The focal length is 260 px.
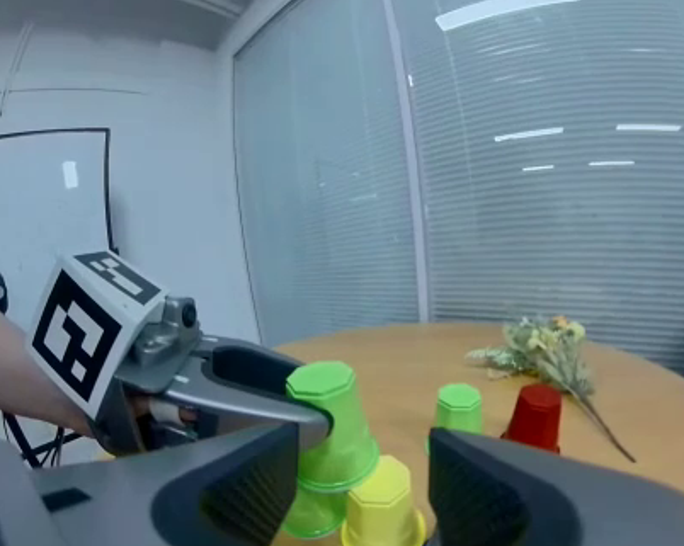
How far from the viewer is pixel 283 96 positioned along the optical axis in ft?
3.761

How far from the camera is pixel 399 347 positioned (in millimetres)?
597

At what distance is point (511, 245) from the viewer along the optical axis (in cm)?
63.2

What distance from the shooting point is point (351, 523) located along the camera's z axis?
14.0cm

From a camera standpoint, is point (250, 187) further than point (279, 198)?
Yes

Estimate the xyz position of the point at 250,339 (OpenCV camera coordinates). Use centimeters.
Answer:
(-56.7, 40.1, 152.0)

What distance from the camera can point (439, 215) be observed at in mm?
762

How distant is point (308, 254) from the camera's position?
1154 millimetres

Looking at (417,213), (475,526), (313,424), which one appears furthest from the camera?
(417,213)

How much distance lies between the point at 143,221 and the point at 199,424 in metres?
1.530

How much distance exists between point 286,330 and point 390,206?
0.858 meters

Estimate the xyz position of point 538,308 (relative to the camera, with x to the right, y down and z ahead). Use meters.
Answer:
(0.546, 0.090, 0.593)

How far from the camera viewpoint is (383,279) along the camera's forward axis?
917 mm

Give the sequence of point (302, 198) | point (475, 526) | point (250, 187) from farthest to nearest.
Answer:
point (250, 187) → point (302, 198) → point (475, 526)

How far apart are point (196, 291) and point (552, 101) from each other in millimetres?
1726

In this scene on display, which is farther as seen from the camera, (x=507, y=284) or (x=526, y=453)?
(x=507, y=284)

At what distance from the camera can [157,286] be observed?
17.1 cm

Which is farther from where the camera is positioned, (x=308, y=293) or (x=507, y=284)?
(x=308, y=293)

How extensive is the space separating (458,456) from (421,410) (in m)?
0.312

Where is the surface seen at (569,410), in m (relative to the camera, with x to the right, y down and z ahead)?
(0.321, 0.190, 0.252)

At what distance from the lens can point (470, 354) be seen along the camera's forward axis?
42.4 centimetres

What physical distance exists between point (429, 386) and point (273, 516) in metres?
0.392

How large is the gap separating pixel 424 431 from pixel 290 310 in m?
1.077
